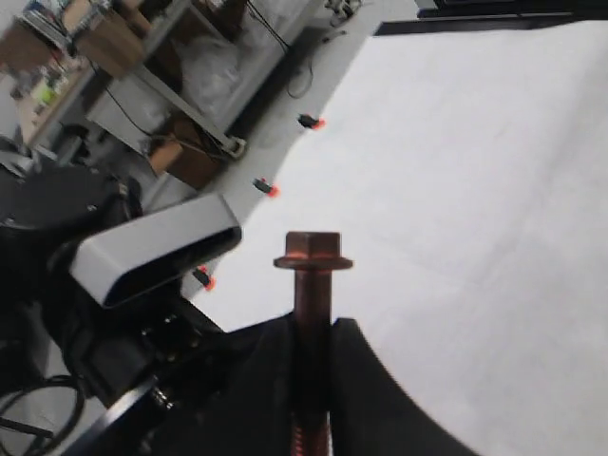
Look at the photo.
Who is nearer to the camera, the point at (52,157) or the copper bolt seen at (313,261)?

The copper bolt seen at (313,261)

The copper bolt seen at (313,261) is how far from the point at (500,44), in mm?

547 mm

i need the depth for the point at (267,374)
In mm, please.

89 mm

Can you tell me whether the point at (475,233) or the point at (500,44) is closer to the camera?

The point at (475,233)

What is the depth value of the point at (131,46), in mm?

2081 mm

